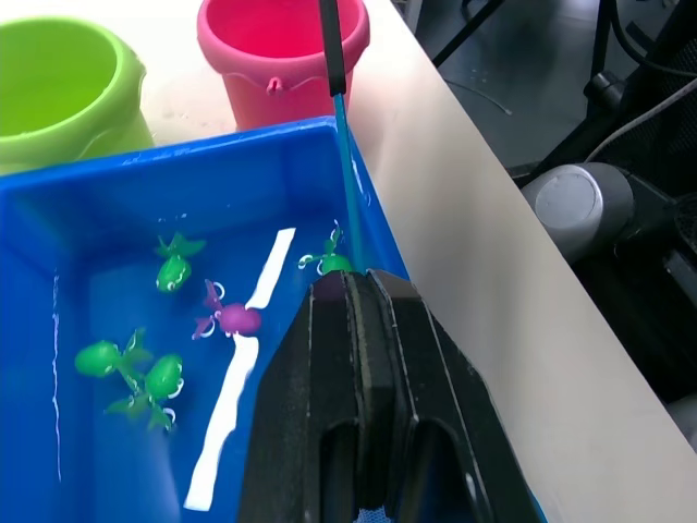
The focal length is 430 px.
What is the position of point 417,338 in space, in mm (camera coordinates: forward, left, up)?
(65, -11, -12)

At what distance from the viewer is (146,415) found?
21.8 cm

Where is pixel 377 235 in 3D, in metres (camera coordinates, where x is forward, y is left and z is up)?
(0.205, -0.014, 0.012)

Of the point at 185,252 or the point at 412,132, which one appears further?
the point at 412,132

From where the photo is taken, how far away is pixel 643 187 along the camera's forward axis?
1.367 feet

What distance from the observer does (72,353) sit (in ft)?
0.738

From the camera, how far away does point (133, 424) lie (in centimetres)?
21.6

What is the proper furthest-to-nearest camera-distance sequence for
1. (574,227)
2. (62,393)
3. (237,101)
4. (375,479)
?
1. (574,227)
2. (237,101)
3. (62,393)
4. (375,479)

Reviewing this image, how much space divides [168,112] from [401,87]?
207 mm

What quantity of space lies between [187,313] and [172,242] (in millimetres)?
50

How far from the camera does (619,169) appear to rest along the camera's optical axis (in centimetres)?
44.1

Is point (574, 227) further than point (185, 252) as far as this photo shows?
Yes

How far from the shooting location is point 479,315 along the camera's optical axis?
0.280 m

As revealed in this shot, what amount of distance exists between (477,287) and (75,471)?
0.820ft

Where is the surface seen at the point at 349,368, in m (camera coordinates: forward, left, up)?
(0.061, 0.000, -0.015)

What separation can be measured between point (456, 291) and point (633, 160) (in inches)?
12.75

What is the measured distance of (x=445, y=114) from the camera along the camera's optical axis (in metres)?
0.380

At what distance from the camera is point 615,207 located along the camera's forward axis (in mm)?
422

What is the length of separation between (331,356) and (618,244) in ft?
1.550

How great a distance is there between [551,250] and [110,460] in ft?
0.996

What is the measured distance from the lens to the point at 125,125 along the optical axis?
0.247 meters

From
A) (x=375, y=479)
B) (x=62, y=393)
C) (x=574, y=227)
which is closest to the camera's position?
(x=375, y=479)
